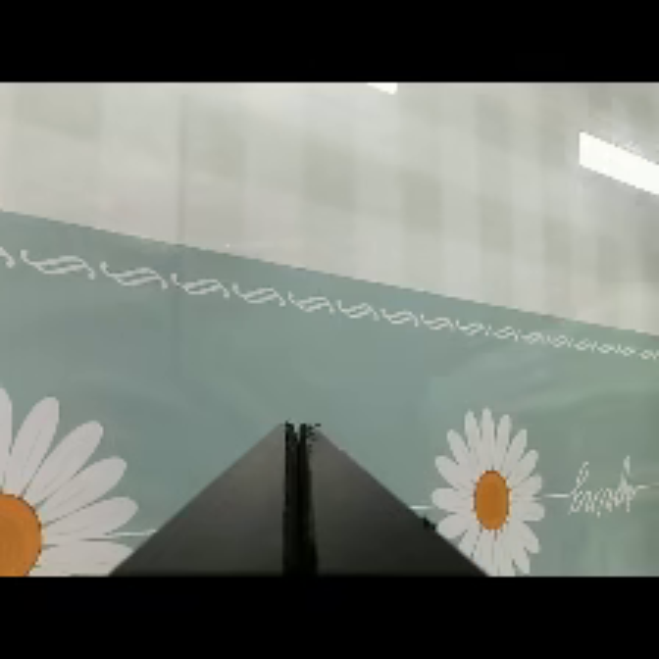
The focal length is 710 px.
Seen from the camera, the surface at x=172, y=104 lies at a depth of 346 millimetres.
The surface at x=175, y=469 has a depth from the camera of 326 millimetres.
Comparing the surface at x=539, y=233 with the surface at x=245, y=386, the object at greater depth is the surface at x=539, y=233.
Checking the surface at x=313, y=233 against the surface at x=642, y=433, the one with less depth is the surface at x=313, y=233.
Between the surface at x=463, y=275 and the surface at x=175, y=469, the distance is 244 millimetres.
